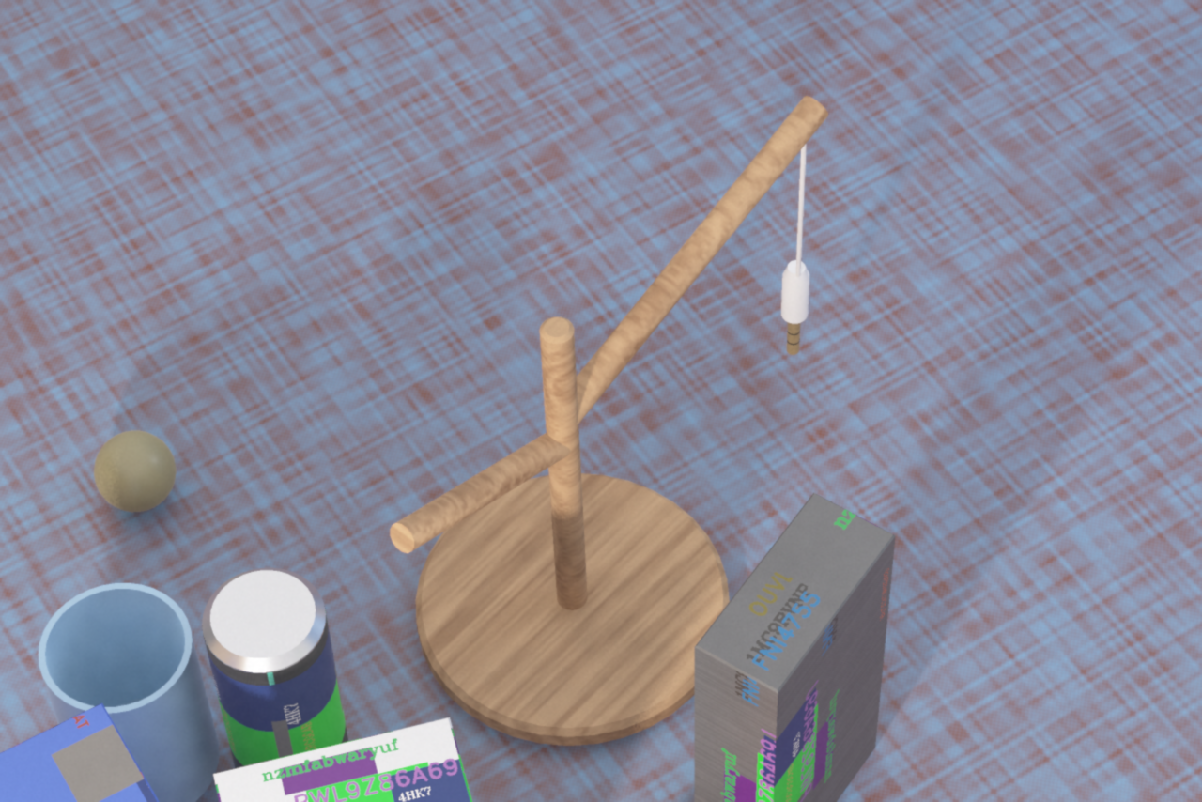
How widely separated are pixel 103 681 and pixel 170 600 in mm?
79

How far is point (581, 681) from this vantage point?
1413 mm

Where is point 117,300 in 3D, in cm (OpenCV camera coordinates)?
(-25.1, -5.2, 157.5)

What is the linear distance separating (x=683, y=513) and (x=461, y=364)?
0.499 feet

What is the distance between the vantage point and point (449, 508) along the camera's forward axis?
4.201ft

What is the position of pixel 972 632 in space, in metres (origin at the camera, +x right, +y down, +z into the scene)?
(0.176, 0.110, 1.441)

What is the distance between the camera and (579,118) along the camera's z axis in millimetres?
1643

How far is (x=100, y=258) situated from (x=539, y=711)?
371 millimetres

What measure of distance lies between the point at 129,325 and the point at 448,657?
0.274m

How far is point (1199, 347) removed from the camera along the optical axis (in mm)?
1540

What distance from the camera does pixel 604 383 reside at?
132.7 centimetres

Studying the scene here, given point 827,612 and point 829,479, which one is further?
point 829,479

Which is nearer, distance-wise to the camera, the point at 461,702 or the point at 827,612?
the point at 827,612

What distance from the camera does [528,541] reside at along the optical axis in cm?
146.1

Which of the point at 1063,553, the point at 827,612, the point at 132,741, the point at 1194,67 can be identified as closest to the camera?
the point at 827,612

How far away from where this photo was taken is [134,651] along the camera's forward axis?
4.569 feet

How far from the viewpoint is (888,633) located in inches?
56.76
